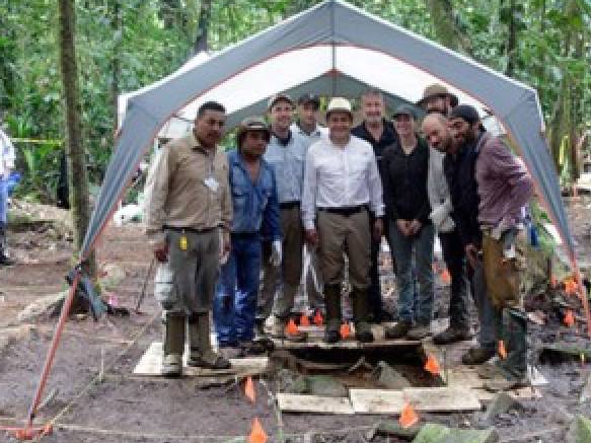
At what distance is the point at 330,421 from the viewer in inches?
216

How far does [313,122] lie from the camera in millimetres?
7804

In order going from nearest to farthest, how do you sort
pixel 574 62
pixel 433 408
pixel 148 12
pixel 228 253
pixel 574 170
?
pixel 433 408, pixel 228 253, pixel 574 62, pixel 574 170, pixel 148 12

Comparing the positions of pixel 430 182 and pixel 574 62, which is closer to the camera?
pixel 430 182

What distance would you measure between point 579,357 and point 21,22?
13556 mm

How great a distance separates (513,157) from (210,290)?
7.47 feet

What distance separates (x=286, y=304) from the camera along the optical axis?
774cm

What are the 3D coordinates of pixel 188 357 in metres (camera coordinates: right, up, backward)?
(-0.80, -1.02, -6.82)

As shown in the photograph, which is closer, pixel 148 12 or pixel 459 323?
pixel 459 323

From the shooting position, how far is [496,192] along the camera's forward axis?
5.99m

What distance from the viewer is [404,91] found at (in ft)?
28.3

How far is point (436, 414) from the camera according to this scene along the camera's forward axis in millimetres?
5559

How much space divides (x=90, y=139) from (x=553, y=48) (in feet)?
39.9

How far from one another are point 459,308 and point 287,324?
1.52 metres

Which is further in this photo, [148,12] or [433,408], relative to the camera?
[148,12]

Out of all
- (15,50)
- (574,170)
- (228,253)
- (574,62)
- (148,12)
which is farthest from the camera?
(148,12)

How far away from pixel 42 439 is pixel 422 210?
3.38 meters

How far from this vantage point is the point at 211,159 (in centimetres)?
636

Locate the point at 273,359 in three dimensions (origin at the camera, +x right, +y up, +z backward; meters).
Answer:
(-0.16, -1.02, -6.69)

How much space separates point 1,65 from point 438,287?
10.5 meters

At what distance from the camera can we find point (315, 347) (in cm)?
717

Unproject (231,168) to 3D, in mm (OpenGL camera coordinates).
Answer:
(-474, 395, -6842)

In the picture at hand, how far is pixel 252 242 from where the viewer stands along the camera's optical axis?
7029 mm
